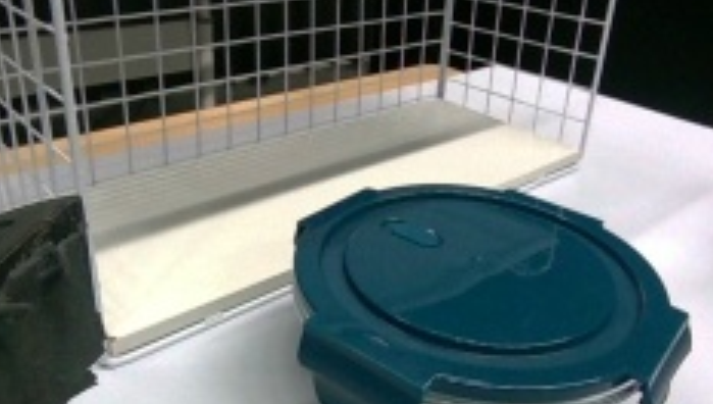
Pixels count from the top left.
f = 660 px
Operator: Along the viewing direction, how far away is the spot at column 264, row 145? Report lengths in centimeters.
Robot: 49.7
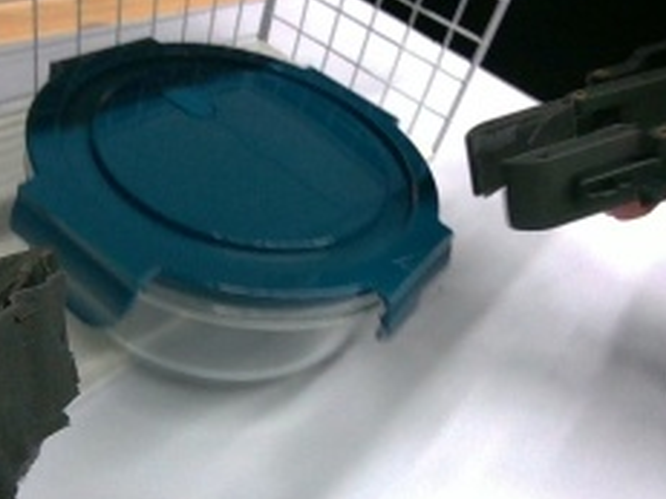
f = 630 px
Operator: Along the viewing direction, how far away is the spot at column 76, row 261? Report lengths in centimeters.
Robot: 17.2
